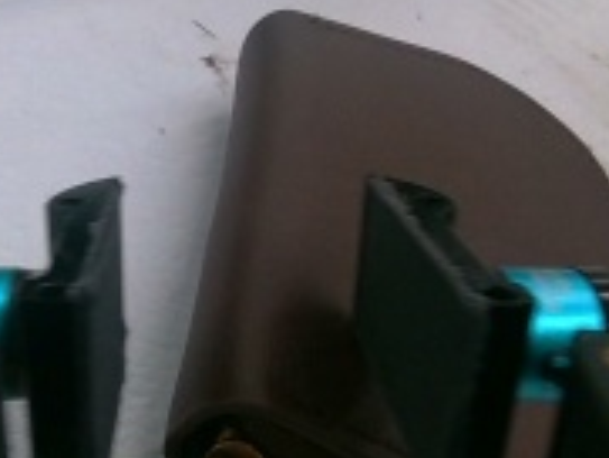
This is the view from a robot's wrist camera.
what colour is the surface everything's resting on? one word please white
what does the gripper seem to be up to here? it looks like it's lining up its open fingers to grab the edge of the brown item.
How far would I have to move to get from point (577, 422) to the pouch at (408, 146) in a straight line? 4.1 inches.
does the pouch at (408, 146) exceed 5 inches in distance from the camera Yep.
Which lies at a shorter distance from the camera: point (8, 355) or point (311, 426)? Point (8, 355).
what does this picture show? a close-up of a smooth brown case or pouch on a pale surface, with a gripper's two black fingers in front of it.
